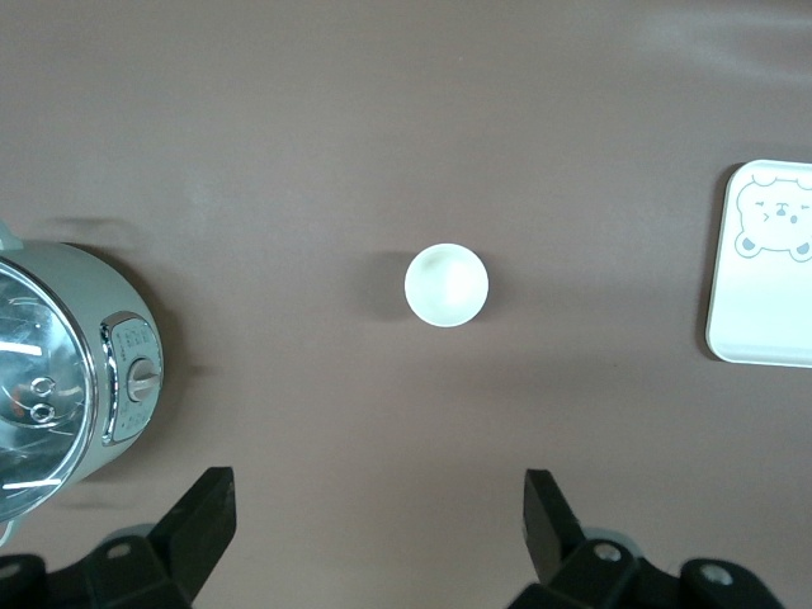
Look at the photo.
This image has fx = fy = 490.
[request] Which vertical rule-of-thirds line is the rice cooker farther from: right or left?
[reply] Right.
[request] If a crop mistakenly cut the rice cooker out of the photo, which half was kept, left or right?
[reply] Right.
